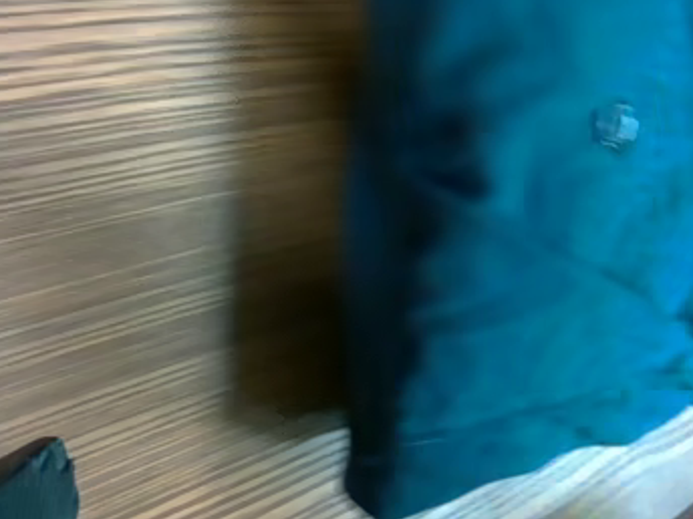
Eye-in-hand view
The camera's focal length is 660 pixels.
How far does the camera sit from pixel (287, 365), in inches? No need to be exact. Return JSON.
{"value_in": 8}
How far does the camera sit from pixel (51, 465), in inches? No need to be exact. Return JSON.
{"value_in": 4}
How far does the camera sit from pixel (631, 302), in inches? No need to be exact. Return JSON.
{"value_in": 8}
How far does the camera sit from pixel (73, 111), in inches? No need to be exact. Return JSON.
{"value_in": 6}
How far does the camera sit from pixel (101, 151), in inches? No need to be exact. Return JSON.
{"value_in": 6}
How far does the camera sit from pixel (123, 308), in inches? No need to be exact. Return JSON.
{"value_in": 7}
